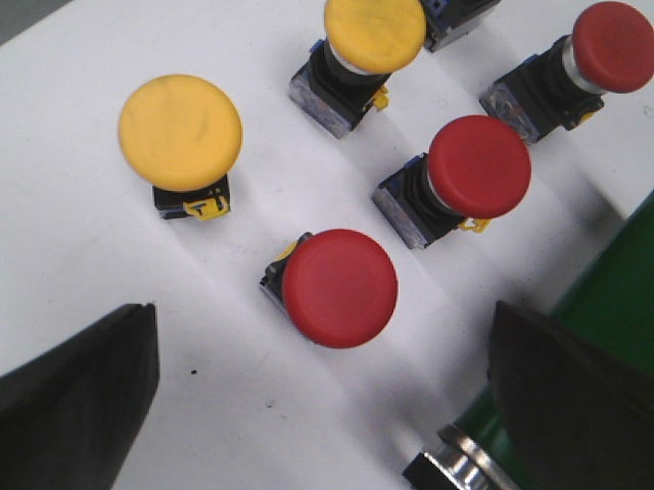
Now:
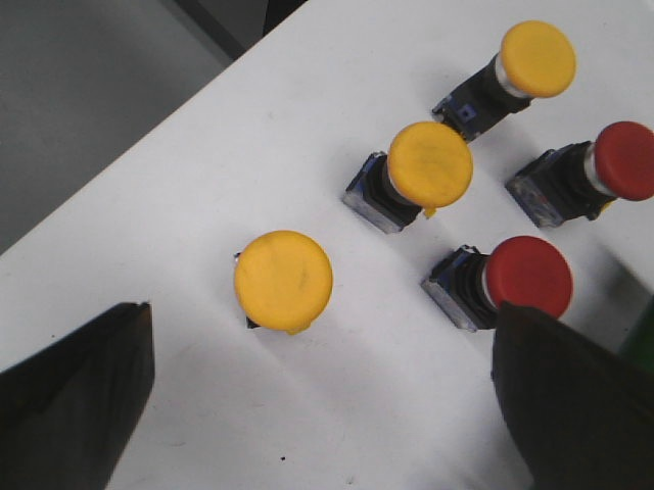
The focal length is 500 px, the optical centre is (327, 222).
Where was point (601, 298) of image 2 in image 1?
[578, 233]
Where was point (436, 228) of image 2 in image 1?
[396, 137]
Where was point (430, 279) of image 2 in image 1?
[380, 186]
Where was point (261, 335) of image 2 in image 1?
[180, 232]
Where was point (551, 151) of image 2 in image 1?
[533, 56]
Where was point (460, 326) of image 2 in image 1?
[412, 245]
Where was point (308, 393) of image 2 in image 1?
[230, 303]
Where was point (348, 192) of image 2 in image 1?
[294, 81]
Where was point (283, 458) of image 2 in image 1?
[194, 372]
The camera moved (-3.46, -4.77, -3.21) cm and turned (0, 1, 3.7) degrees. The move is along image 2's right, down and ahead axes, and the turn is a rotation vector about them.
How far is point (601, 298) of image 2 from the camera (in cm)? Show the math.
Match in image 1: (578, 233)
Lens distortion: small
Without the rotation = (578, 233) rotated by (0, -1, -3.7) degrees = (567, 217)
Parallax in y = 217 - 298 = -81 px
Pixels from centre = 217 - 222 = -5 px
Depth = (focal length × move down - pixels from centre × move ahead) / parallax = (500 × (-4.77) - (-5) × (-3.21)) / (-81) = (-2385 - 16.05) / (-81) = -2401.05 / (-81) = 29.6 cm
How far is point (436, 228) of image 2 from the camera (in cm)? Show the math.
Match in image 1: (396, 137)
Lens distortion: small
Without the rotation = (396, 137) rotated by (0, -1, -3.7) degrees = (382, 133)
Parallax in y = 133 - 228 = -95 px
Pixels from centre = 133 - 222 = -89 px
Depth = (focal length × move down - pixels from centre × move ahead) / parallax = (500 × (-4.77) - (-89) × (-3.21)) / (-95) = (-2385 - 285.69) / (-95) = -2670.69 / (-95) = 28.1 cm
